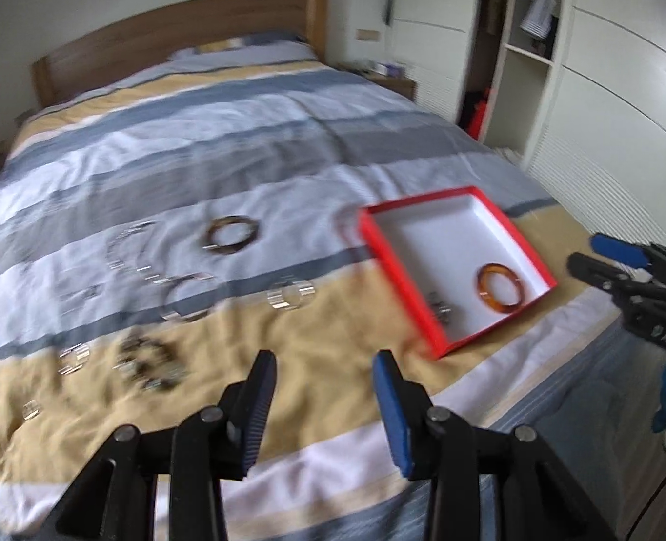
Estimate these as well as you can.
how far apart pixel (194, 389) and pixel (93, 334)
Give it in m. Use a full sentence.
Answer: The distance separating pixel (194, 389) and pixel (93, 334) is roughly 0.156 m.
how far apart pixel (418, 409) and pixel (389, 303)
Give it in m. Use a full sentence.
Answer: The distance separating pixel (418, 409) and pixel (389, 303) is roughly 0.247 m.
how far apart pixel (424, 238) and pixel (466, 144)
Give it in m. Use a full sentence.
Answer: The distance separating pixel (424, 238) and pixel (466, 144) is roughly 0.388 m.
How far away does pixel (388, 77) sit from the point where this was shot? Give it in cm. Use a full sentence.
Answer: Measured from the camera, pixel (388, 77) is 156.9 cm away.
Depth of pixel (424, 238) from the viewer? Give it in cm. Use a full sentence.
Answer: Seen from the camera, pixel (424, 238) lies at a depth of 40.0 cm.
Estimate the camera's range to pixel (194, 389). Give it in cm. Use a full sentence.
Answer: The depth of pixel (194, 389) is 24.6 cm.
